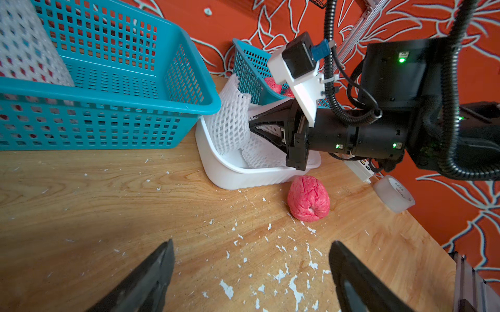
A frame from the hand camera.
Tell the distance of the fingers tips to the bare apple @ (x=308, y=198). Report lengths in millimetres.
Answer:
approx. 204 mm
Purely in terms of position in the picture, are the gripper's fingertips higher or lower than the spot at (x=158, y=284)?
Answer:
higher
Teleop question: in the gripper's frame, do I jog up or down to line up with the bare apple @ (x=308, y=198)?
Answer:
down
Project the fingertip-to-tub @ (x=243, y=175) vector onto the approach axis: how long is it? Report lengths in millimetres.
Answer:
approx. 143 mm
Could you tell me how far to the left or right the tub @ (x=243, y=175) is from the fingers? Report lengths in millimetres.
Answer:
13 mm to the left
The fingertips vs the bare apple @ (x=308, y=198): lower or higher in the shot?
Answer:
lower
